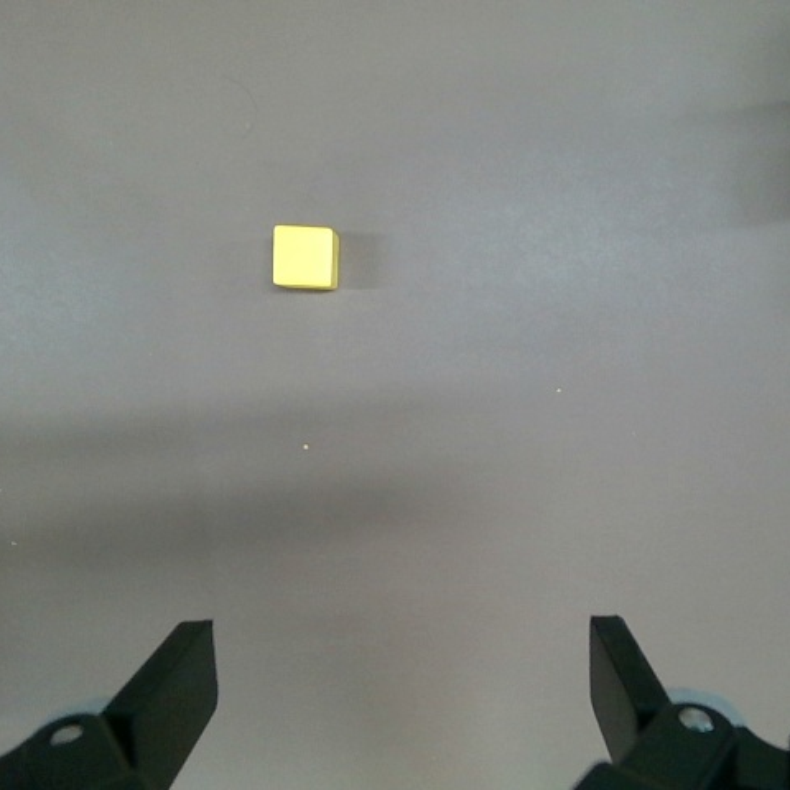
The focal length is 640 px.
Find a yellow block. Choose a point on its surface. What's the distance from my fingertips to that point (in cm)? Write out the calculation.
Where the fingertips would meet: pixel (403, 629), depth ~ 16.4 cm
Yellow block: pixel (303, 250), depth ~ 54.0 cm
Forward = object depth - fingertip depth = 54.0 - 16.4 = 37.6 cm
Right of the fingertips ~ -10.9 cm
Down from the fingertips ~ -18.4 cm
Total distance = sqrt(forward**2 + right**2 + down**2) = sqrt(37.6**2 + (-10.9)**2 + (-18.4)**2) = 43.3 cm
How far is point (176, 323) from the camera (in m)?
0.601
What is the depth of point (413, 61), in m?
0.565
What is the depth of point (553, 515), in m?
0.615
